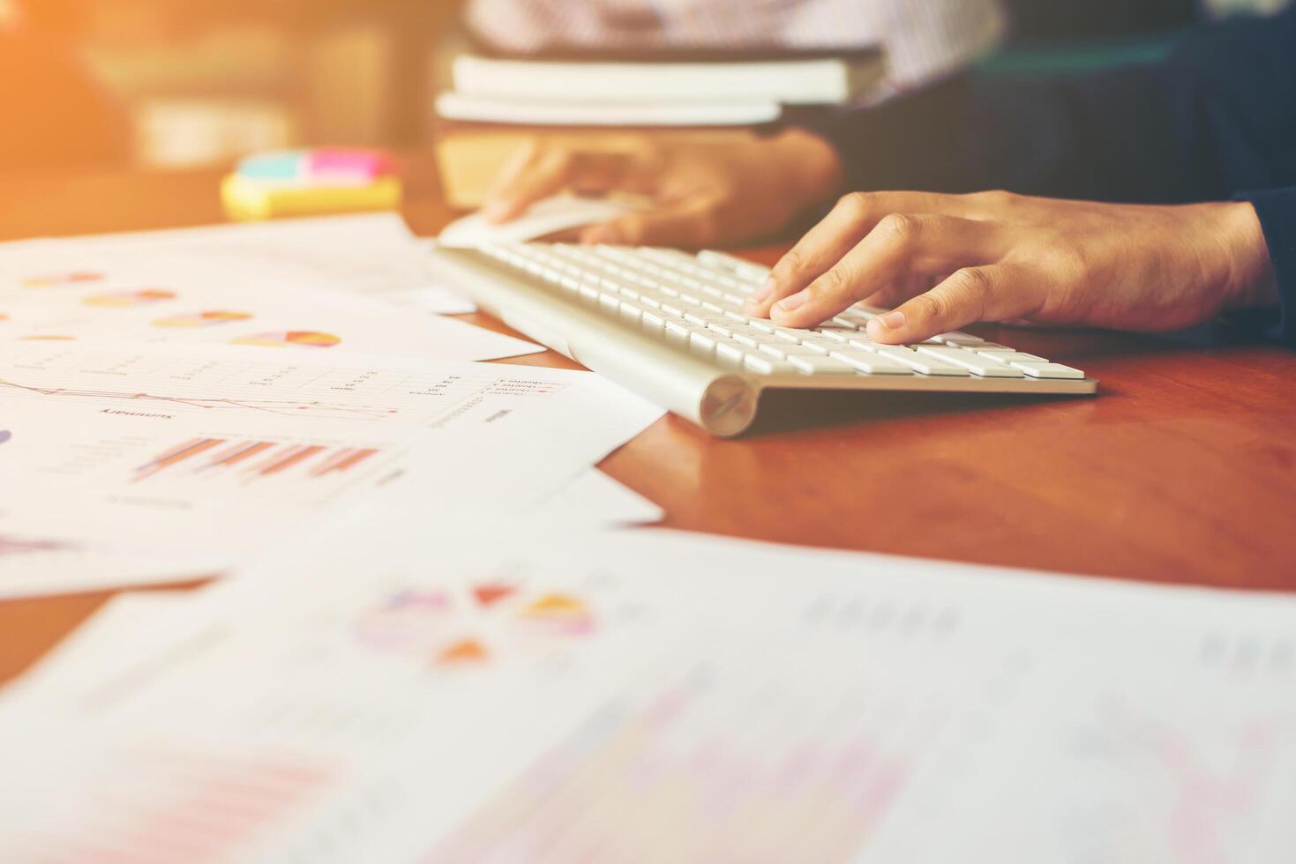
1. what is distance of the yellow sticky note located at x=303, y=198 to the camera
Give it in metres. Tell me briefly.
Somewhere near 0.815 metres.
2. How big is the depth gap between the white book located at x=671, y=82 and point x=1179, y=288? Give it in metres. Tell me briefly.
Around 0.217 metres deeper.
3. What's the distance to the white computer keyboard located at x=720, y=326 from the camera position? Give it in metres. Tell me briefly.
0.504 metres from the camera.
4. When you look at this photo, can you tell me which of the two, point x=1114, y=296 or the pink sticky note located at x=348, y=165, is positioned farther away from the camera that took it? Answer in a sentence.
The farther one is the pink sticky note located at x=348, y=165.
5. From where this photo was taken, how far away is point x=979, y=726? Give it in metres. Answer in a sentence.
Point x=979, y=726 sits about 0.370 metres away.
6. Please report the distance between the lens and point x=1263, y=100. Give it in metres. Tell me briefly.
0.733 metres or so.
